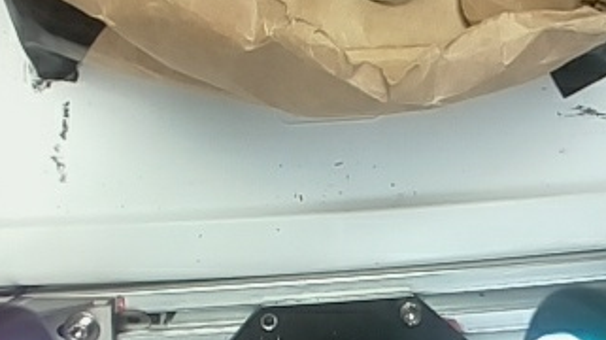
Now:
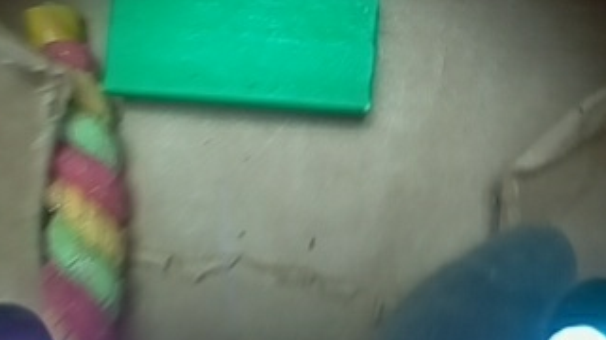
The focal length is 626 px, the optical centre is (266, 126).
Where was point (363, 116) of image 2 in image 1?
out of view
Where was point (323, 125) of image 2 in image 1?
out of view
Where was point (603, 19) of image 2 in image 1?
out of view
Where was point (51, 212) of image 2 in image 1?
out of view
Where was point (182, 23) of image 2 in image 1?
out of view
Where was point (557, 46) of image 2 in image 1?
out of view
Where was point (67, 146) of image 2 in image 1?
out of view
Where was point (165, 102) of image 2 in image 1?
out of view
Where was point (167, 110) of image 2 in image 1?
out of view
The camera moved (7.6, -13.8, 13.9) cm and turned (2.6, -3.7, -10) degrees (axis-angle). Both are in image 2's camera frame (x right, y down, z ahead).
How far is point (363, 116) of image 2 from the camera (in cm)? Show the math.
Match in image 1: out of view, so can't triangulate
Estimated depth ≈ 14.3 cm
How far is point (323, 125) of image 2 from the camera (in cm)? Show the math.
Match in image 1: out of view, so can't triangulate
Estimated depth ≈ 15.0 cm
